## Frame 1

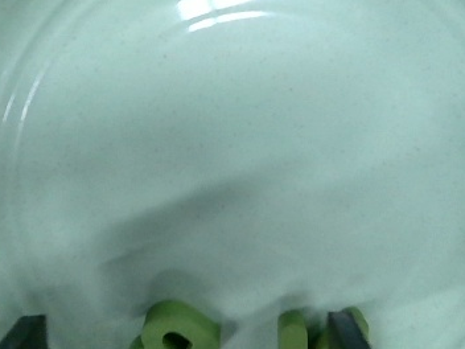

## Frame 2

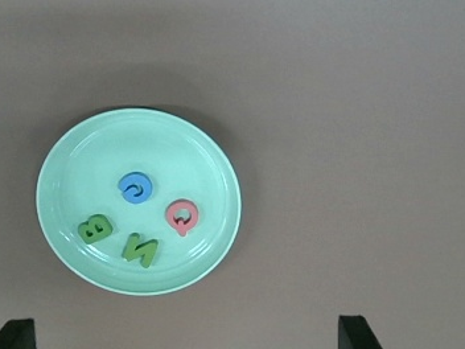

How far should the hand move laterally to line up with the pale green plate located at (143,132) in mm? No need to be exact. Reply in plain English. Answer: Relative to the jaws, the side-to-side position of the pale green plate located at (143,132) is 61 mm left.
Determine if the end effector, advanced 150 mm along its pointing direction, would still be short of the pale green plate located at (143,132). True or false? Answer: true
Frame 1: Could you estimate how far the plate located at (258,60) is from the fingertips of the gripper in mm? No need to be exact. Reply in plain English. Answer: Measured at the fingertips, my distance to the plate located at (258,60) is 87 mm.
